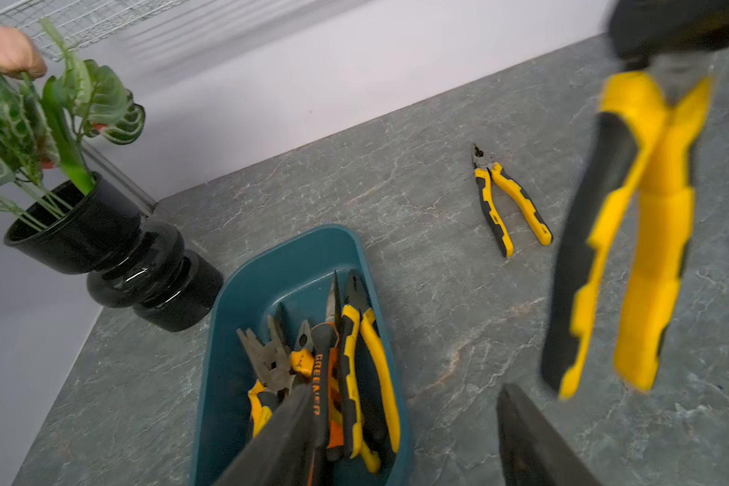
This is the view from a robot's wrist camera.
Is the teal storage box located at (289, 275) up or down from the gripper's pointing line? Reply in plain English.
Shift down.
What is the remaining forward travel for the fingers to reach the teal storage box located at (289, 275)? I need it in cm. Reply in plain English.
24.7 cm forward.
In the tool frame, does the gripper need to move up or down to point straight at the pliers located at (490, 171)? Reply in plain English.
Move down.
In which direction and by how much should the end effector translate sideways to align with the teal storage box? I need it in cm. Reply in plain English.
12.9 cm to the left, approximately.
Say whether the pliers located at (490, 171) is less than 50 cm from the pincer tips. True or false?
true
